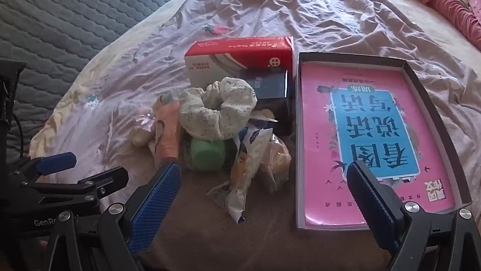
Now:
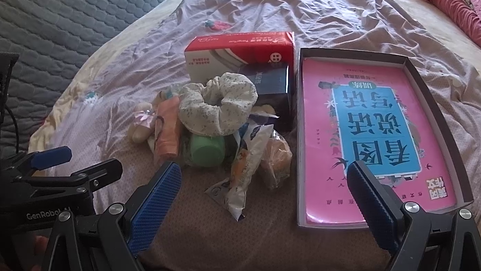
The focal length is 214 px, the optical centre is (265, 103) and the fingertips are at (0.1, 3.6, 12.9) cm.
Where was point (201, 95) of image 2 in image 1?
[201, 99]
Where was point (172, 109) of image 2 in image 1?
[173, 114]
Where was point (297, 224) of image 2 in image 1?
[297, 226]
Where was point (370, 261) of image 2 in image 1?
[371, 263]
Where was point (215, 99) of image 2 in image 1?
[215, 103]
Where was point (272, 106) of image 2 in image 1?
[271, 110]
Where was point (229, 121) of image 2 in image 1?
[230, 125]
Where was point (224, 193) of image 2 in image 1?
[224, 196]
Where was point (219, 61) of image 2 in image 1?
[218, 66]
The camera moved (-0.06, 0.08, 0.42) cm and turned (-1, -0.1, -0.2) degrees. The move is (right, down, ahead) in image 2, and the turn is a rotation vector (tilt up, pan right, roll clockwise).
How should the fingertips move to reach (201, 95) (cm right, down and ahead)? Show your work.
Match in image 1: (201, 99)
Lens distortion: small
With the camera's turn undone = (201, 99) rotated by (1, 0.1, 0.2) degrees = (201, 95)
Parallax in x = 201 - 201 = 0 px, too small to triangulate
Depth by eye ≈ 25.3 cm
Right of the camera ≈ -7.9 cm
Down from the camera ≈ -0.9 cm
From the fingertips = (right, down, depth) - fingertips = (-7.9, -0.9, 25.3) - (0.1, 3.6, 12.9) = (-8.0, -4.5, 12.4) cm
If I closed now, would that point be between the fingertips? no
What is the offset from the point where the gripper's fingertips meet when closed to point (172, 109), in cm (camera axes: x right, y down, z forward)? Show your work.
Match in image 1: (173, 114)
Lens distortion: small
With the camera's turn undone = (173, 114) rotated by (1, 0.1, 0.2) degrees = (173, 110)
Parallax in x = 173 - 172 = 1 px, too small to triangulate
Depth by eye ≈ 26.4 cm
Right of the camera ≈ -12.4 cm
Down from the camera ≈ 0.9 cm
From the fingertips = (right, down, depth) - fingertips = (-12.4, 0.9, 26.4) - (0.1, 3.6, 12.9) = (-12.5, -2.7, 13.5) cm
If I closed now, would that point be between the fingertips? no
